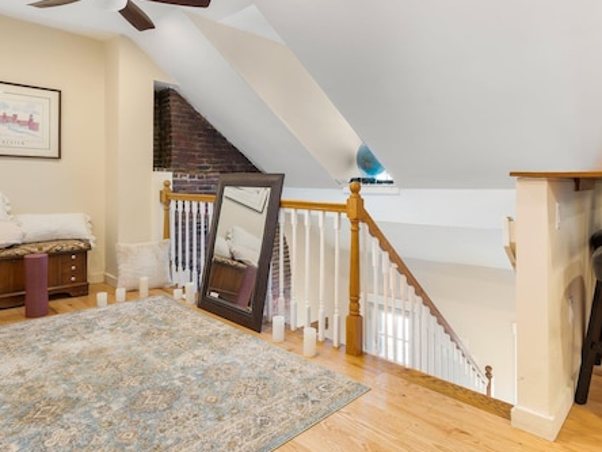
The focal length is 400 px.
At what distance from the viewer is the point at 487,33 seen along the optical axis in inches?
96.5

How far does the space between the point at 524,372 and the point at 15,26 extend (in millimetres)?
5037

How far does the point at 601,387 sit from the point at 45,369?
10.4 ft

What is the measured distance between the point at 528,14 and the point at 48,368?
351 cm

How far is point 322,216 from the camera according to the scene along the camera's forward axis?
282cm

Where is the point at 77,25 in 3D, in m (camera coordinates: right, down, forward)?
(-2.23, -2.01, 3.97)

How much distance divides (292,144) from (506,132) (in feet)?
7.33

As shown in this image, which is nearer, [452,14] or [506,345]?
[452,14]

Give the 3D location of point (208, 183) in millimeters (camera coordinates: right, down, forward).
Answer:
(-1162, -539, 5047)

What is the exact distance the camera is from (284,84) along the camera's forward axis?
13.6 feet

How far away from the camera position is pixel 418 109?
10.6 feet

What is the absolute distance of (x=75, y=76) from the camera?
4.27 meters

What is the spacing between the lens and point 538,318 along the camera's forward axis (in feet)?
5.73

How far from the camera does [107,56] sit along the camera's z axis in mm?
4403

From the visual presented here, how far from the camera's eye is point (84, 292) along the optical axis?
4.05 meters

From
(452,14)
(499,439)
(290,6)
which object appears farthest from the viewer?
(290,6)

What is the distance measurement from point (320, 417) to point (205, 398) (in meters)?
0.61

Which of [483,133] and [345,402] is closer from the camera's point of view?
[345,402]

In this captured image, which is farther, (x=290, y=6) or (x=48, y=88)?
(x=48, y=88)

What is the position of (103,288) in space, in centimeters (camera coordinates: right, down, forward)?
(-212, 66, 441)

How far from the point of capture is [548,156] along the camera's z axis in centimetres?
309

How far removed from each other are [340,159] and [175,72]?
2.11 m

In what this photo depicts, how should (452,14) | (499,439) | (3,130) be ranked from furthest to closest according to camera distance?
(3,130), (452,14), (499,439)
